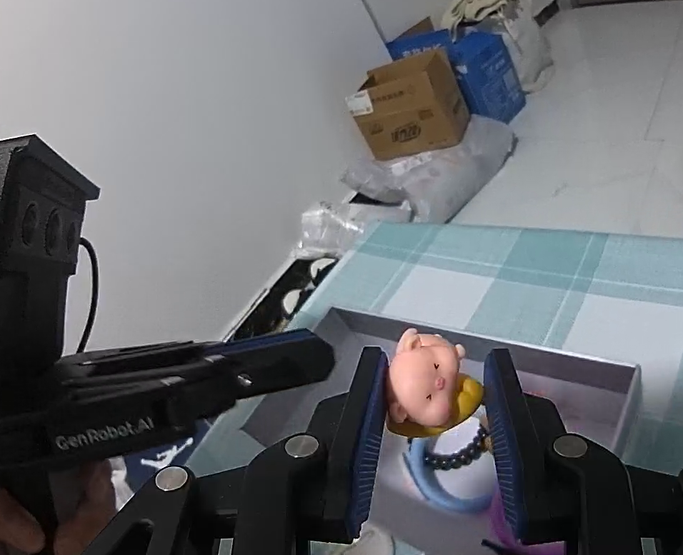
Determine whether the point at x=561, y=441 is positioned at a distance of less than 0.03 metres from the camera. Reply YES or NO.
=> NO
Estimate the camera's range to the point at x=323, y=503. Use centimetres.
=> Approx. 7.2 centimetres
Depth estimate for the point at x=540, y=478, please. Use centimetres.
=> Approx. 7.0 centimetres
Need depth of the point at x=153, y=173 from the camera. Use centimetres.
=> Approx. 92.8 centimetres
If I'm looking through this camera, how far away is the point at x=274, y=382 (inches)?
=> Approx. 6.3 inches
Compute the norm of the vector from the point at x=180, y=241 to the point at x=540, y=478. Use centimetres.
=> Approx. 102.8 centimetres
